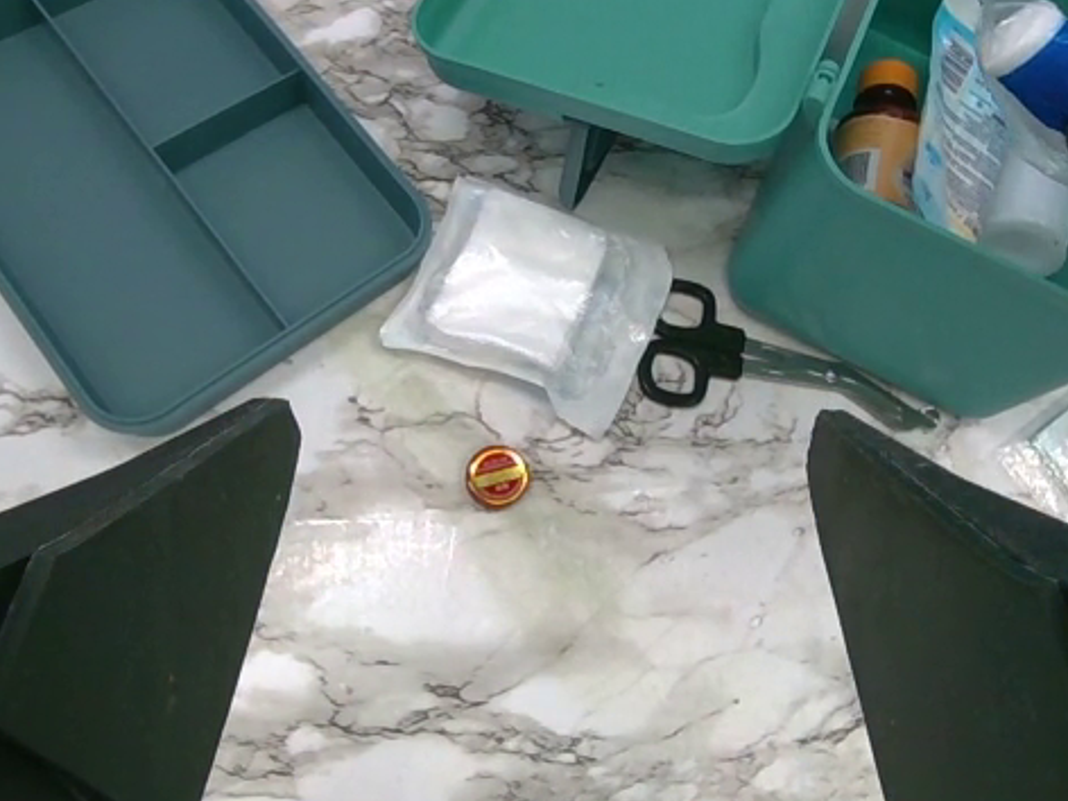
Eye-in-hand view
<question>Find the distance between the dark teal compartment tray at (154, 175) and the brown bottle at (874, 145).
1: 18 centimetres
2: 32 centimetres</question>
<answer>2</answer>
